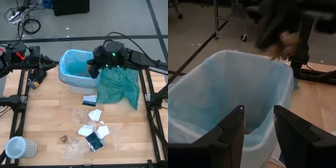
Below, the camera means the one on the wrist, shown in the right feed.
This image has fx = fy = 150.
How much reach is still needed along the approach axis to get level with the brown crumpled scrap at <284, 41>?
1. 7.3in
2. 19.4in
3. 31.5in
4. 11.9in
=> 1.
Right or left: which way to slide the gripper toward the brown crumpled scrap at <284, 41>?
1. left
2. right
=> 2.
